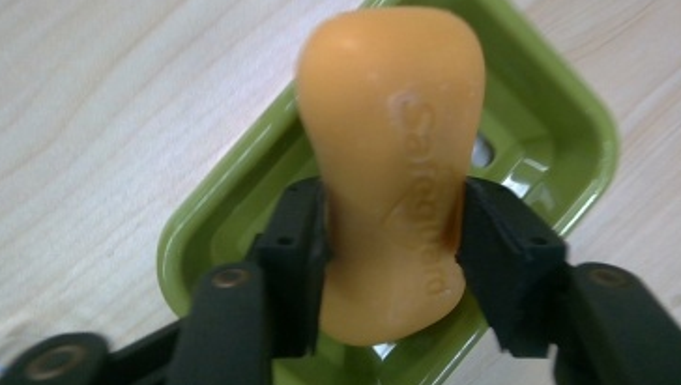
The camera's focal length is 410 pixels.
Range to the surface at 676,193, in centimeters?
16.7
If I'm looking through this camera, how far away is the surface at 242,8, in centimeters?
14.1
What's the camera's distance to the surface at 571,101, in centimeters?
11.9
